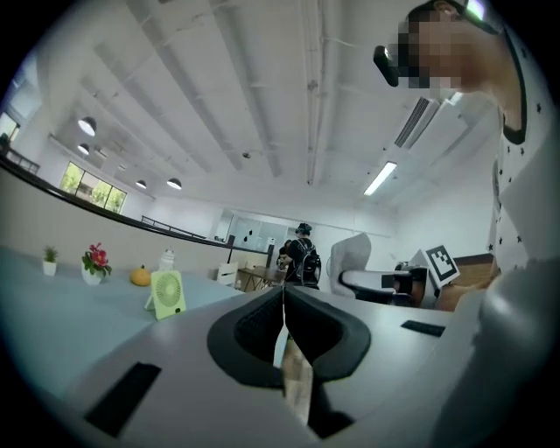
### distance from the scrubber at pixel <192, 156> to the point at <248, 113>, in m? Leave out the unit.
Not in view

### How far is the point at <209, 168> away from the point at <225, 234>, in m? Leave out the unit.
2.81

### Give the pixel coordinates of the fan.
<166, 294>

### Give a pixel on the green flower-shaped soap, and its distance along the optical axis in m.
Not in frame

### Order the point at <219, 204> and the point at <354, 141> by distance to the camera: which is closest?
point at <354, 141>

